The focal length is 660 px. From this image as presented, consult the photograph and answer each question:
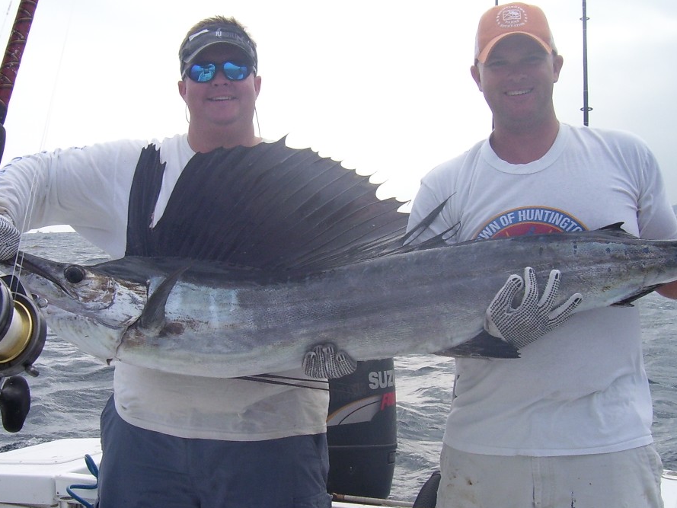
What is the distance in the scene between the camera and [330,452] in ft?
8.40

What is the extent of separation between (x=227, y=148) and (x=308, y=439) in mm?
906

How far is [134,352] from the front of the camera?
1.75 m

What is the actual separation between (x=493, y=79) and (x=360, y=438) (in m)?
1.40

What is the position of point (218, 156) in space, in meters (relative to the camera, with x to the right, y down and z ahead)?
(-0.36, -0.29, 1.96)

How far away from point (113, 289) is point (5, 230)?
12.5 inches

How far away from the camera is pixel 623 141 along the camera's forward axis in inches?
74.7

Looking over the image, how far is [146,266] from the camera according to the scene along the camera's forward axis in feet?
6.18

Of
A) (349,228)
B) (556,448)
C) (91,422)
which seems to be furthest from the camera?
(91,422)

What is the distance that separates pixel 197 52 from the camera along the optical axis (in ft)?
6.84

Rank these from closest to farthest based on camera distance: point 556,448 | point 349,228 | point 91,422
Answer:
1. point 556,448
2. point 349,228
3. point 91,422

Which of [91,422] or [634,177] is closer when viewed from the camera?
[634,177]

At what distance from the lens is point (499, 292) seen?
173cm

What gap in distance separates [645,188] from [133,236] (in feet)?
4.76

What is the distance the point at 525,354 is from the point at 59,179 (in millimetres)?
1459

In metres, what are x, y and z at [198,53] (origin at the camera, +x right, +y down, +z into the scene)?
(-0.44, -0.63, 2.08)

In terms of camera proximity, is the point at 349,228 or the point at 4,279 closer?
the point at 4,279

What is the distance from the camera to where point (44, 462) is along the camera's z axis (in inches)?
104

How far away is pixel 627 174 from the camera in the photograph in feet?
6.15

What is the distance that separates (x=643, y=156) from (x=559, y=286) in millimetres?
469

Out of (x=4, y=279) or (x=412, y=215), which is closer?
(x=4, y=279)

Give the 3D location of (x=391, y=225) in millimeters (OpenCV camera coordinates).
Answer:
(154, -83, 1989)

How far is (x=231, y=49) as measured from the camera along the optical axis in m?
2.10
